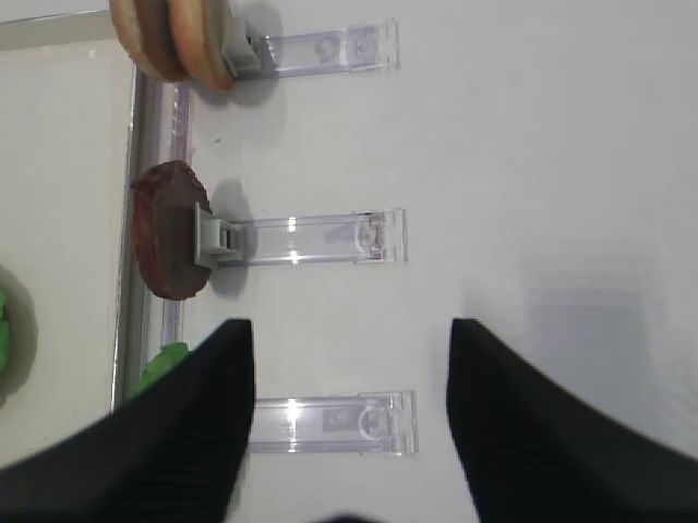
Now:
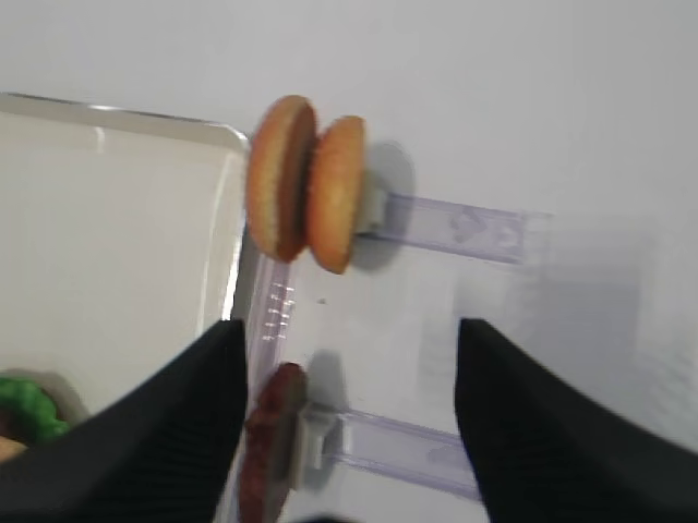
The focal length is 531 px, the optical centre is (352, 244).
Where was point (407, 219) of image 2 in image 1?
[279, 55]
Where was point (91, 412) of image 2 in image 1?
[25, 285]
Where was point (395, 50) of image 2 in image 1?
out of view
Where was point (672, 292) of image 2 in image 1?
[508, 57]
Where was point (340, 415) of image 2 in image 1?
[248, 230]
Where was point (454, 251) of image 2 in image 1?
[322, 71]
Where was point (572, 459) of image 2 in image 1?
on the gripper
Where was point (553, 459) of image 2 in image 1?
on the gripper
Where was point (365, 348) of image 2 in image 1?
[261, 168]
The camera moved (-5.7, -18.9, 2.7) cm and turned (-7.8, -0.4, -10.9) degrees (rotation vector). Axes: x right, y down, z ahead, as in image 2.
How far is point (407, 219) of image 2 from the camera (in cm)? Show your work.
Match in image 1: (279, 55)
Lens distortion: small
With the camera's turn undone = (279, 55) rotated by (7.8, 0.4, 10.9) degrees = (325, -42)
Shift in y = -42 - 219 = -261 px
Pixels from centre = -42 - 244 = -286 px
Depth = (focal length × move down - pixels from centre × move ahead) / shift = (531 × (-18.9) - (-286) × 2.7) / (-261) = (-10035.9 - (-772.2)) / (-261) = -9263.7 / (-261) = 35.5 cm
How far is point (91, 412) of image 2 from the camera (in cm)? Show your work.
Match in image 1: (25, 285)
Lens distortion: small
With the camera's turn undone = (25, 285) rotated by (7.8, 0.4, 10.9) degrees = (33, 151)
Shift in y = 151 - 412 = -261 px
Pixels from centre = 151 - 244 = -93 px
Depth = (focal length × move down - pixels from centre × move ahead) / shift = (531 × (-18.9) - (-93) × 2.7) / (-261) = (-10035.9 - (-251.1)) / (-261) = -9784.8 / (-261) = 37.5 cm
